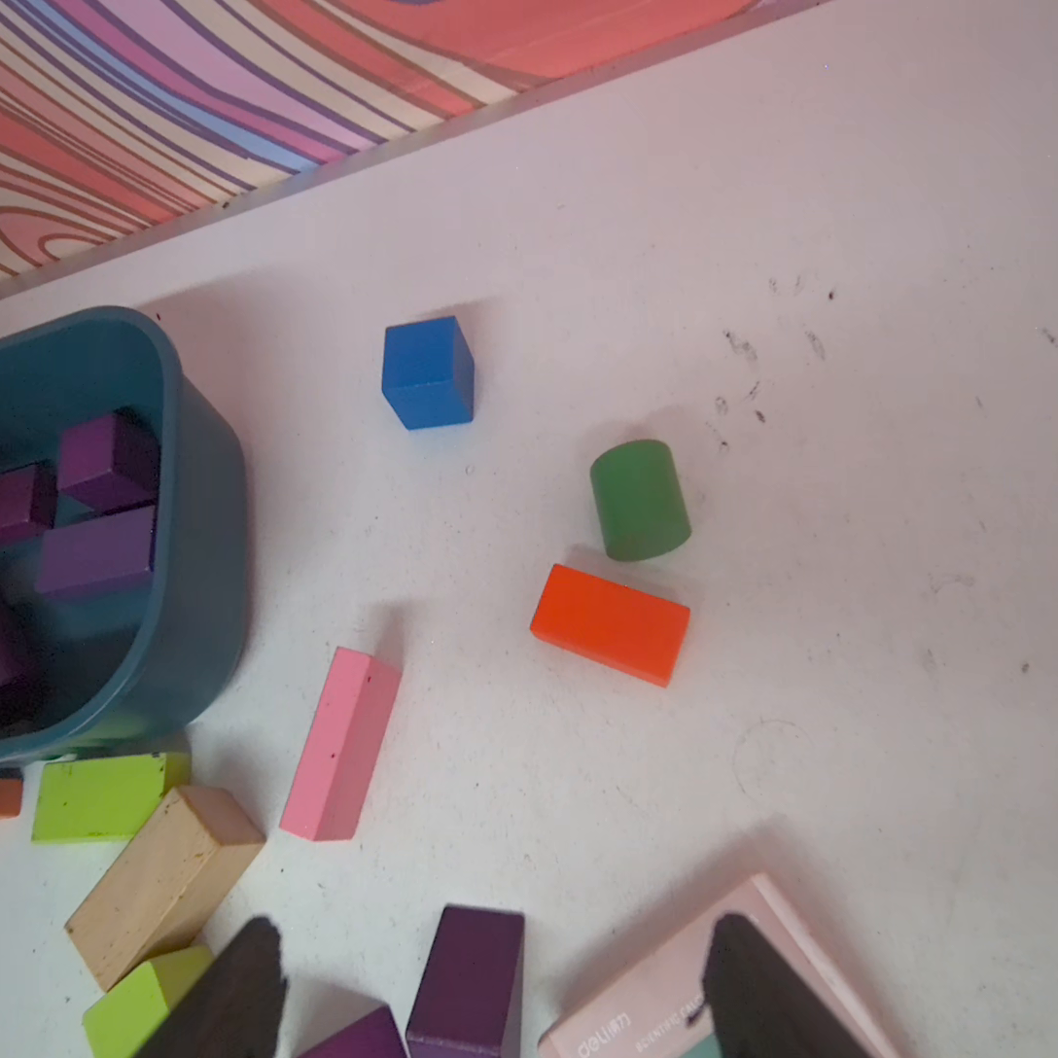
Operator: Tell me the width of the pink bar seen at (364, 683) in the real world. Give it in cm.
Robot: It measures about 3 cm.
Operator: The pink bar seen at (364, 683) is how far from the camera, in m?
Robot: 0.23 m.
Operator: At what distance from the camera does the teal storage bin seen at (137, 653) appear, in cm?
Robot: It's about 21 cm away.
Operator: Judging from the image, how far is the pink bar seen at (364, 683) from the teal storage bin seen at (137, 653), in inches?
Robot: Around 3 in.
